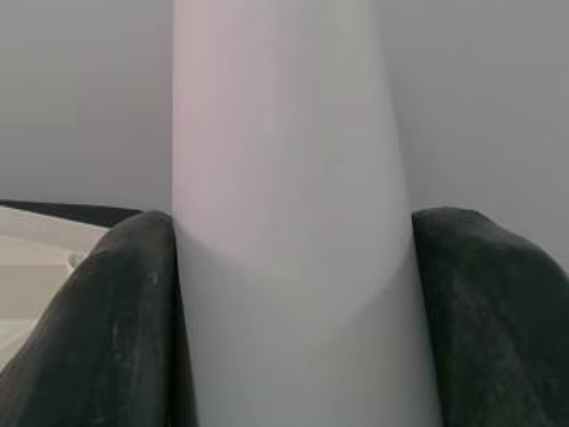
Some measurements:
For the log: distance between point column 240, row 203 and point column 203, row 133? Measure in cm. Answer: 1.2 cm
Give me the range from the camera to point column 290, row 4. Measure in cm. Answer: 8.8 cm
From where this photo was taken, how far away is point column 539, row 330? Measure in cm. Answer: 6.5 cm
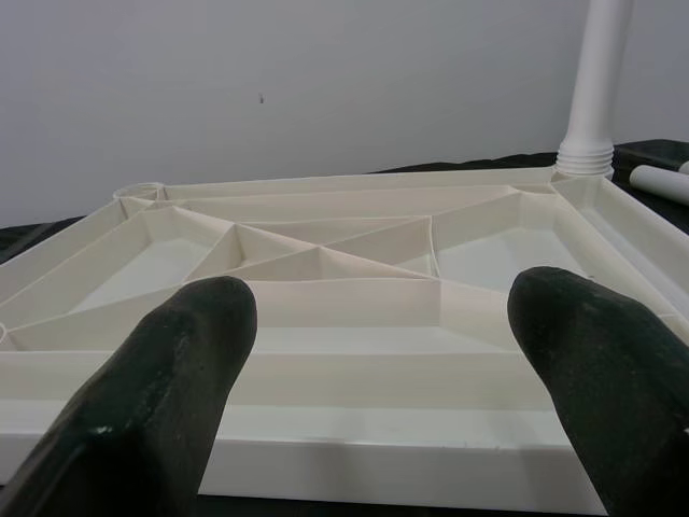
For the log: distance between point column 179, row 365 and point column 596, row 47? Measure in cm. Answer: 44.3 cm
Give me the range from the camera to point column 605, row 245. Measure in cm. Answer: 28.3 cm
From where this photo was taken, how far away is point column 640, row 249? Measure in cm. Answer: 30.4 cm
